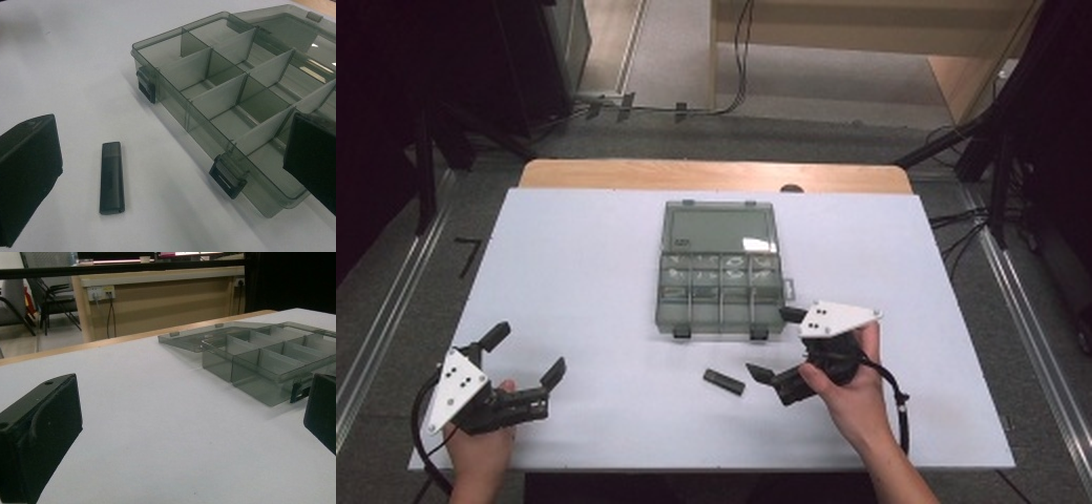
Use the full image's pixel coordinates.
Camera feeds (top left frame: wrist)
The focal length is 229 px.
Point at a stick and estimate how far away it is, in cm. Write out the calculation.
Location: (111, 176)
Edges: (101, 178), (122, 178)
Size in the image = 122 − 101 = 21 px
True size ≈ 1.6 cm
Distance from the camera = focal length × true size / size in the image = 229 × 1.6 / 21 = 17.4 cm
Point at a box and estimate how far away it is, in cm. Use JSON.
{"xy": [237, 99], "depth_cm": 22.2}
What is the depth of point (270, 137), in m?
0.20
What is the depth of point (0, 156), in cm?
6.0
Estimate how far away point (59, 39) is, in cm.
32.3
